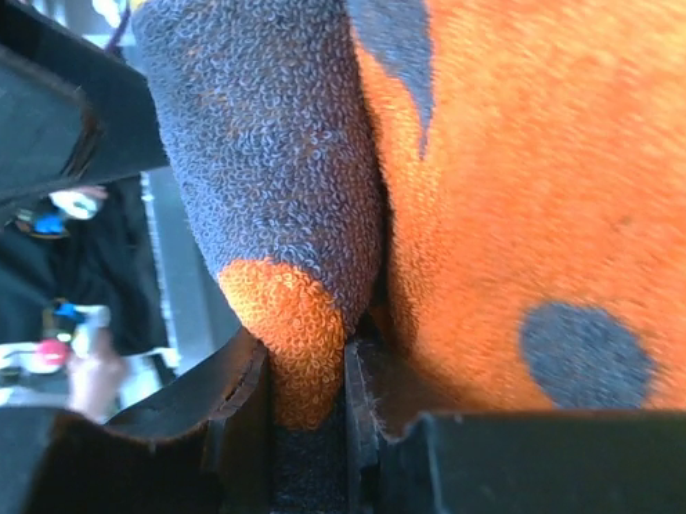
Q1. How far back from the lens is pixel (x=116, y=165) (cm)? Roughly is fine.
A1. 17 centimetres

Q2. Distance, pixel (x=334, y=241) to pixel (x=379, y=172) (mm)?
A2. 17 millimetres

